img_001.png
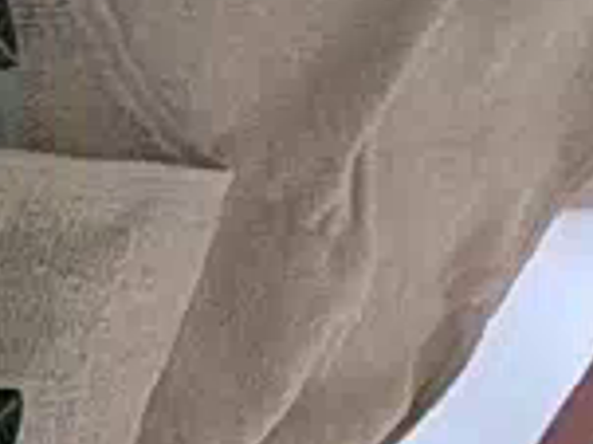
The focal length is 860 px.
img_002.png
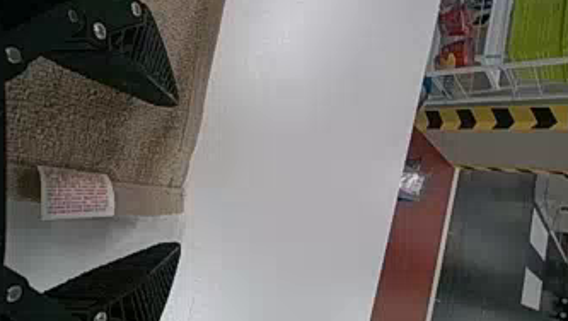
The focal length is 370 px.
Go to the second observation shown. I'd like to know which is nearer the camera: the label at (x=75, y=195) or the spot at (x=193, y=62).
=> The label at (x=75, y=195)
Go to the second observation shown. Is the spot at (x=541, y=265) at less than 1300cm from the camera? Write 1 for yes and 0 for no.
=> 1
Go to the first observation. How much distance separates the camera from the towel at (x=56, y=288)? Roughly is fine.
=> Approximately 21cm
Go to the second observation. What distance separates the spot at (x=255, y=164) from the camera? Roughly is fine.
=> Approximately 26cm
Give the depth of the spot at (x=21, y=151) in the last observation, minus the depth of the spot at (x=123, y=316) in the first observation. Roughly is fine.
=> -6cm
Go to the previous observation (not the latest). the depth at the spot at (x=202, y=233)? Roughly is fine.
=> Approximately 25cm
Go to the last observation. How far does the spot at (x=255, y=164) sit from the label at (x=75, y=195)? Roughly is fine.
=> Approximately 12cm
